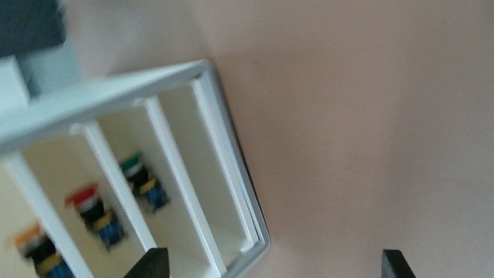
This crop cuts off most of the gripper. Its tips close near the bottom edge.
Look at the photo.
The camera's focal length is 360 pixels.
the red-capped button at x=85, y=201 from gripper fingertips (cm) = 35.0
the green-capped button at x=133, y=167 sideways correction (cm; positive means right) = -20.7
the green-capped button at x=133, y=167 ahead of fingertips along the tool axis (cm) = 30.9
